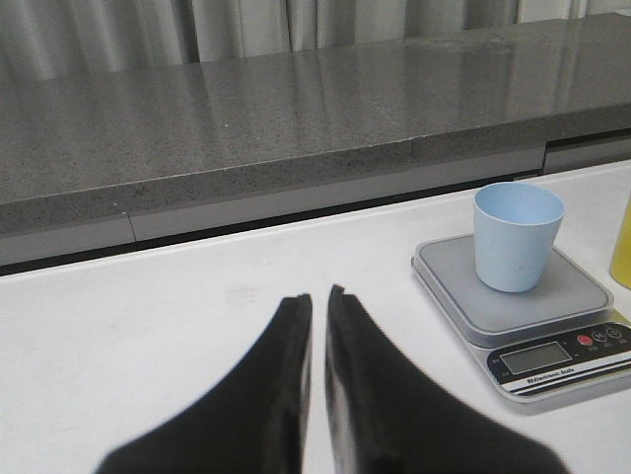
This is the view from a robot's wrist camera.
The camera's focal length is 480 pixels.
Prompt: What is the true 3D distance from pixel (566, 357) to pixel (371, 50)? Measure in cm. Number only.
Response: 86.3

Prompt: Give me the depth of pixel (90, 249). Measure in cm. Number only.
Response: 61.6

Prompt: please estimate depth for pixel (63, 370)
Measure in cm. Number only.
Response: 45.7

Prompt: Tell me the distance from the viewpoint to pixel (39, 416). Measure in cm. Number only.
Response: 41.3

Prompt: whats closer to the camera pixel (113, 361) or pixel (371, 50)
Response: pixel (113, 361)

